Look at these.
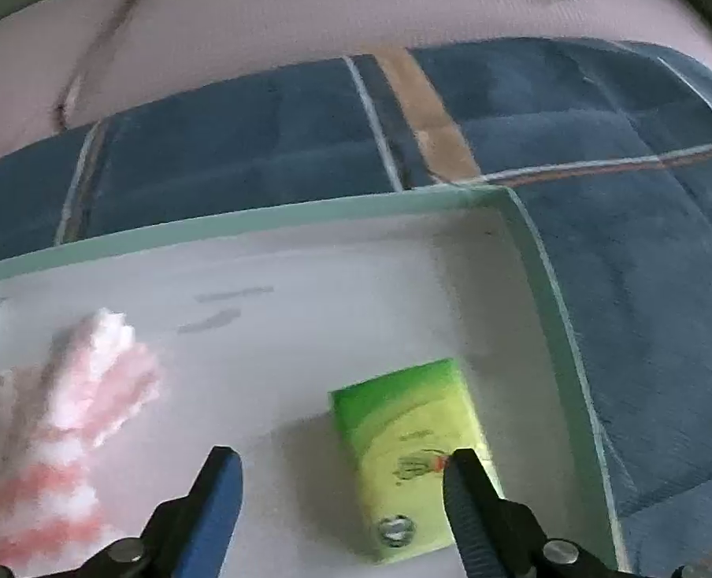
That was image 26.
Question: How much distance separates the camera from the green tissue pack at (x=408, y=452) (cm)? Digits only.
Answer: 15.3

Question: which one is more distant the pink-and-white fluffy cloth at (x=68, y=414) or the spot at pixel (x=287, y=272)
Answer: spot at pixel (x=287, y=272)

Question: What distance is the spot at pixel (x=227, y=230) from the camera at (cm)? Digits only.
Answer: 21.8

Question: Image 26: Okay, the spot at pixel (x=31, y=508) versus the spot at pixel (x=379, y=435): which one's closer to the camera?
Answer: spot at pixel (x=31, y=508)

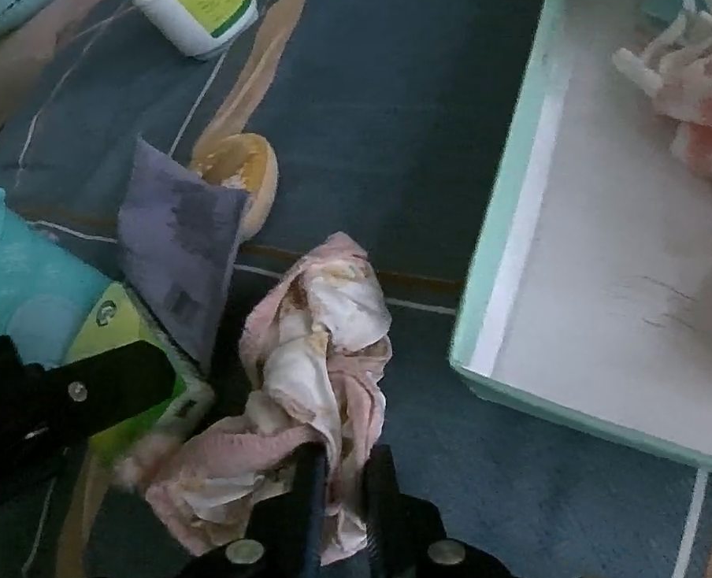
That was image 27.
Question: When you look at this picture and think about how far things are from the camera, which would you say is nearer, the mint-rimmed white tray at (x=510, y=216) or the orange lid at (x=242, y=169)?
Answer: mint-rimmed white tray

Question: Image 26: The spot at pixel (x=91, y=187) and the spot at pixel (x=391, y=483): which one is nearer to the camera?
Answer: spot at pixel (x=391, y=483)

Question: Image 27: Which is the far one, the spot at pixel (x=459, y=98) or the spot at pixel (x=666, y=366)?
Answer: spot at pixel (x=459, y=98)

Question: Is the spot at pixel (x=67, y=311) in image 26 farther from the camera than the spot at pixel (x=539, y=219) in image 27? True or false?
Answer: true

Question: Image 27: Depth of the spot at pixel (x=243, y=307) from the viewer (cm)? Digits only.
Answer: 16.5

